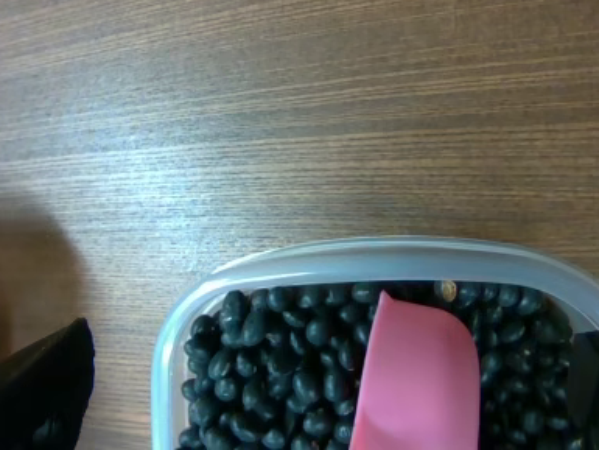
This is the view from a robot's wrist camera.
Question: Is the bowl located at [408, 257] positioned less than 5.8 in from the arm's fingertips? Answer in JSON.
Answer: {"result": true}

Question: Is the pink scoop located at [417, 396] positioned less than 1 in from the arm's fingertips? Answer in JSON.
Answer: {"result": false}

